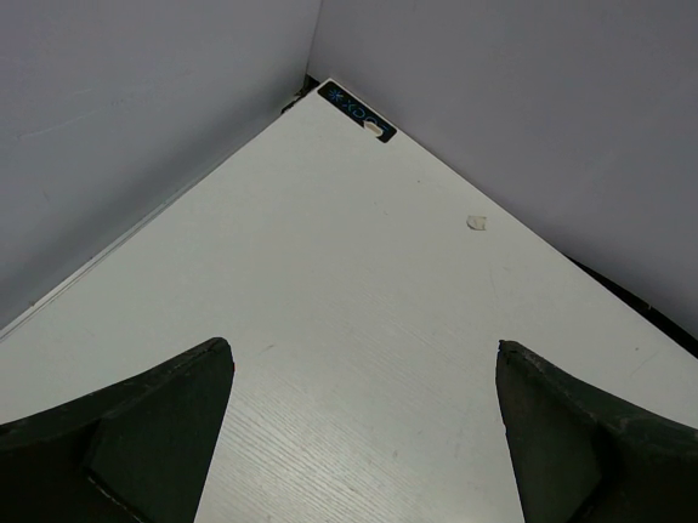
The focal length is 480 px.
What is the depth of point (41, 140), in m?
0.33
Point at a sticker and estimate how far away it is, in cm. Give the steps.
Location: (330, 91)
Edges: (323, 86), (391, 137)
Size in the image = sqrt((391 - 323)^2 + (137 - 86)^2) = 85 px
Actual size: about 11.0 cm
Distance from the camera = focal length * actual size / size in the image = 480 * 11.0 / 85 = 62.1 cm
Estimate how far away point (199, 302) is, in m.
0.44
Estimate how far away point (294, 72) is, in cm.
60.5
